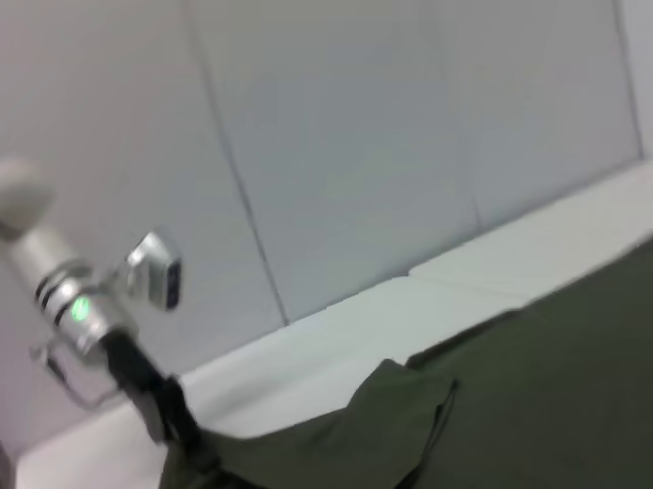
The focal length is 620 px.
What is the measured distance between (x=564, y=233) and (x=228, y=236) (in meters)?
0.504

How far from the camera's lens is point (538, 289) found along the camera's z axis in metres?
0.754

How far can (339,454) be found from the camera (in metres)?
0.535

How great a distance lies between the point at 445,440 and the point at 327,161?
537 millimetres

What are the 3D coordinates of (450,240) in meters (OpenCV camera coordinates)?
(0.202, -0.009, 1.059)

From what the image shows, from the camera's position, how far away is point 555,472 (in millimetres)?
428

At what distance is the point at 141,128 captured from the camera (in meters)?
0.834

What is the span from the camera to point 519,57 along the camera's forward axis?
1075 mm

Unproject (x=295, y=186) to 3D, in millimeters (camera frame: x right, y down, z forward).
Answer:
(-56, -90, 931)

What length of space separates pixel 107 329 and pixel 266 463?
0.191m

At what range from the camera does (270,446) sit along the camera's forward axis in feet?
1.958

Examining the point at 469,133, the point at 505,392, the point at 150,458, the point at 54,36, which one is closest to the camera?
the point at 505,392

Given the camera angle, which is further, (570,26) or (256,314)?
(570,26)

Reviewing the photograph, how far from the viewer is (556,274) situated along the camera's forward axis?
783mm

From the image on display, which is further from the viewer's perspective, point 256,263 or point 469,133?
point 469,133

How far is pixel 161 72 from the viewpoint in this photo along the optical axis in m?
0.837

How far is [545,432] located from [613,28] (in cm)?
93.4

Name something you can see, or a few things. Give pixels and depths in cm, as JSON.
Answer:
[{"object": "pale wall", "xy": [357, 133], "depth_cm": 96.6}, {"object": "cloth", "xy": [510, 409], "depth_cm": 52.2}]
